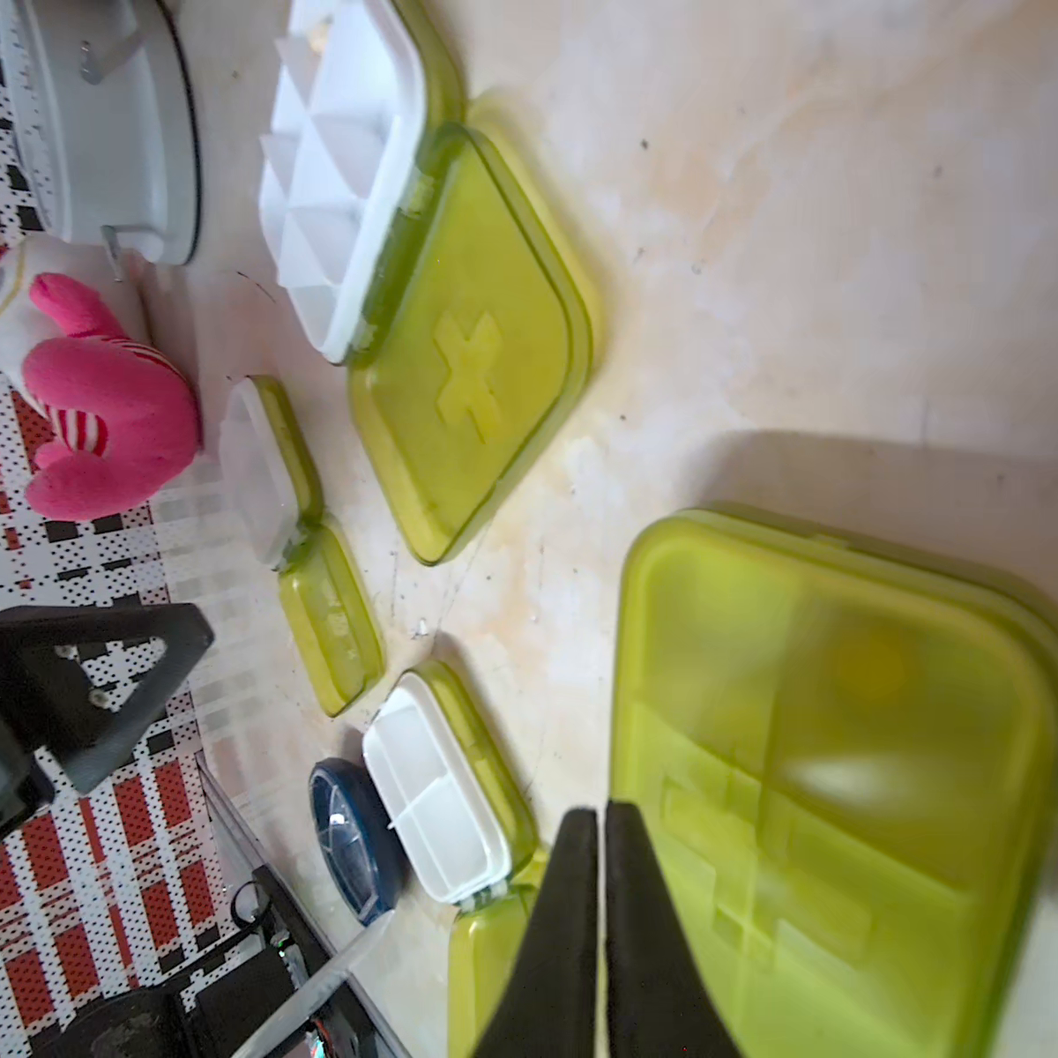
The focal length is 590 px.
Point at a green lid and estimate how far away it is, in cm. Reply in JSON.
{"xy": [849, 703], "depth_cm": 8.3}
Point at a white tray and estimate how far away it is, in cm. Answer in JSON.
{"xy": [344, 137], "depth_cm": 15.3}
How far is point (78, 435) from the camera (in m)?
0.349
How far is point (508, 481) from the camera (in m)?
0.151
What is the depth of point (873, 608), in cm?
8.0
